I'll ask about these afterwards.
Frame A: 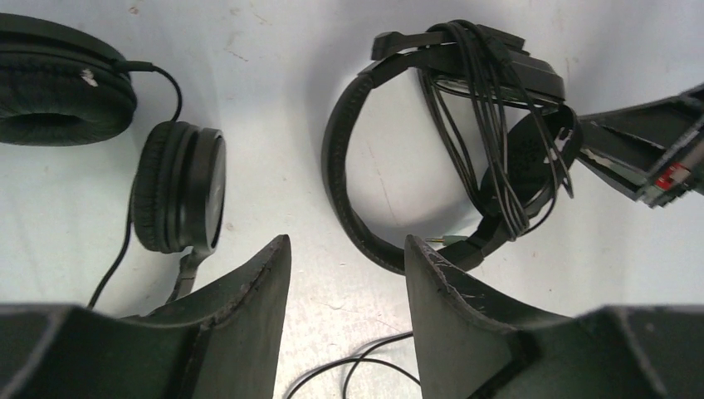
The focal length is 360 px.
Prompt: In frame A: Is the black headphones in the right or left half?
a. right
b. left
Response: b

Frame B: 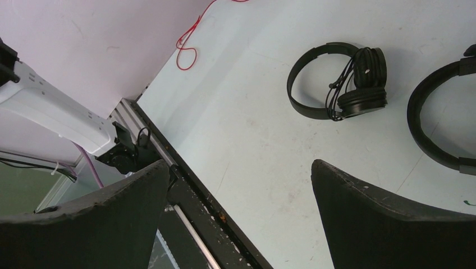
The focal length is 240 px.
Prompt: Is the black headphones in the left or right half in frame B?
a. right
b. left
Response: a

